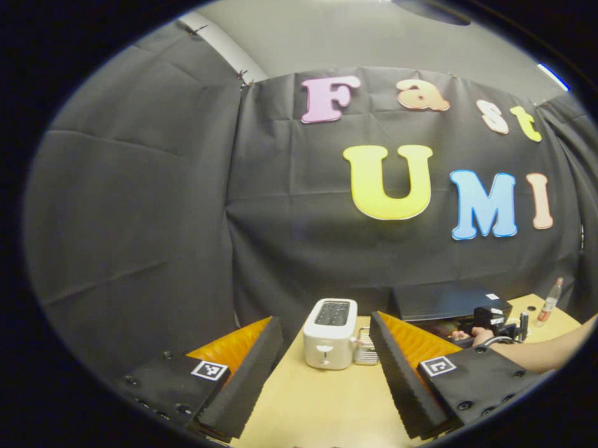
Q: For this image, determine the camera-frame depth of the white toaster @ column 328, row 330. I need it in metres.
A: 0.436 meters.
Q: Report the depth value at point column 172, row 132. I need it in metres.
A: Estimated at 0.538 meters.
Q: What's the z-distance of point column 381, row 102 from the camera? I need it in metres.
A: The camera is 0.696 meters from point column 381, row 102.
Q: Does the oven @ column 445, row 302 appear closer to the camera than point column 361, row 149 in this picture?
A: yes
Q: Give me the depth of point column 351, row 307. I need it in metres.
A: The camera is 0.547 meters from point column 351, row 307.
